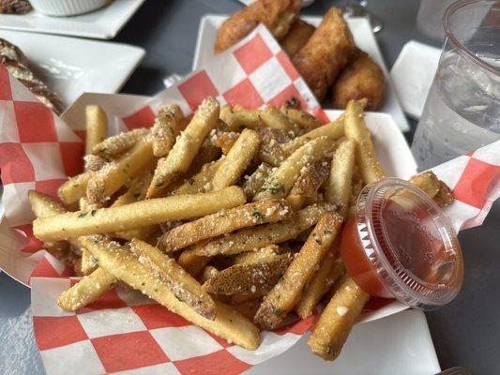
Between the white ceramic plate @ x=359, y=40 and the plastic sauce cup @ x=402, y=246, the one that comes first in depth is the plastic sauce cup.
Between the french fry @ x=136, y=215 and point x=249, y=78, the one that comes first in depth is the french fry @ x=136, y=215.
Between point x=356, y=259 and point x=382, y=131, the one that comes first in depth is point x=356, y=259.
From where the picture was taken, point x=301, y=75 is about 46 centimeters away.
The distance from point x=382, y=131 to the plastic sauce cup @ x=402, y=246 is 10 centimeters.
